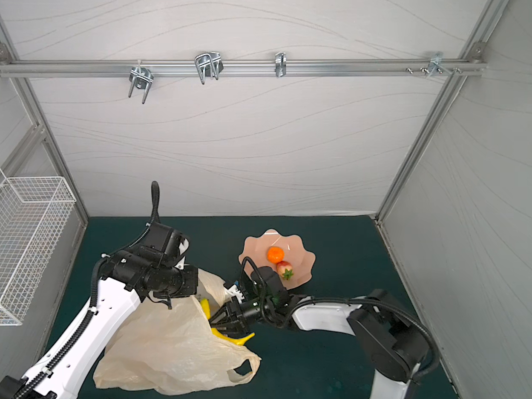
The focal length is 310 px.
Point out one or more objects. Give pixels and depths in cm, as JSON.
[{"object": "white wire basket", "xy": [1, 245], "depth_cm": 73.6}]
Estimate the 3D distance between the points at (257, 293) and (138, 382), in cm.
38.4
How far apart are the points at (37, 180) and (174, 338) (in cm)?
51.8
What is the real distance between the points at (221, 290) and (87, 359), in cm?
45.7
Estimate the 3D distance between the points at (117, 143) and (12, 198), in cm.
36.4
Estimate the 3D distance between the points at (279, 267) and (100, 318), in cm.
69.2
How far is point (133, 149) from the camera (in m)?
1.04
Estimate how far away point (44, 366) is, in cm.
40.3
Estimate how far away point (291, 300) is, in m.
0.76
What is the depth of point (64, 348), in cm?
42.0
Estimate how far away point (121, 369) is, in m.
0.78
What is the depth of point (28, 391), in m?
0.39
